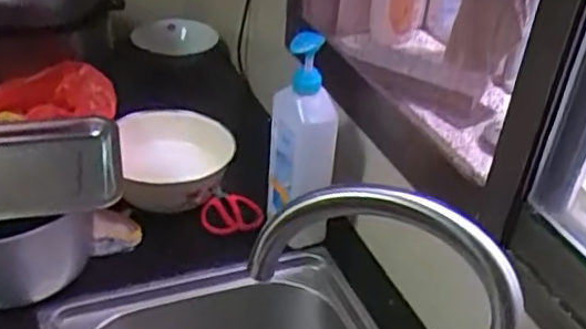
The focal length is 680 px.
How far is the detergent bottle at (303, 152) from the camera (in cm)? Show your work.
Edges: (308, 31), (299, 248)
Physical size: about 29.0 cm
Apparent size = sqrt((308 - 299)^2 + (248 - 31)^2) = 217 px
Depth = focal length * physical size / apparent size = 680 * 29.0 / 217 = 90.9 cm
